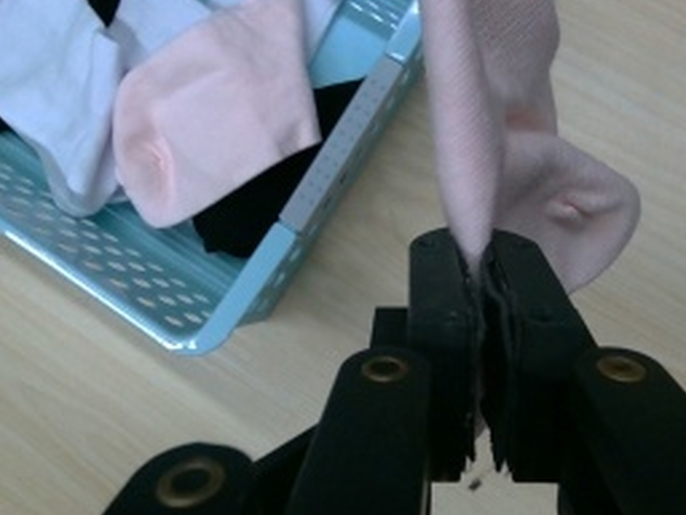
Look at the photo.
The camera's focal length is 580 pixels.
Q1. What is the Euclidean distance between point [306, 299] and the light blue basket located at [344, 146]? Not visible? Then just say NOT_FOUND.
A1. It comes to 10.8 cm.

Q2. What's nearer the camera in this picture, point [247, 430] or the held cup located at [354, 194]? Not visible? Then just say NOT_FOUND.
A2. NOT_FOUND

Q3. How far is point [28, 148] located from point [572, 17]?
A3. I get 31.7 cm.

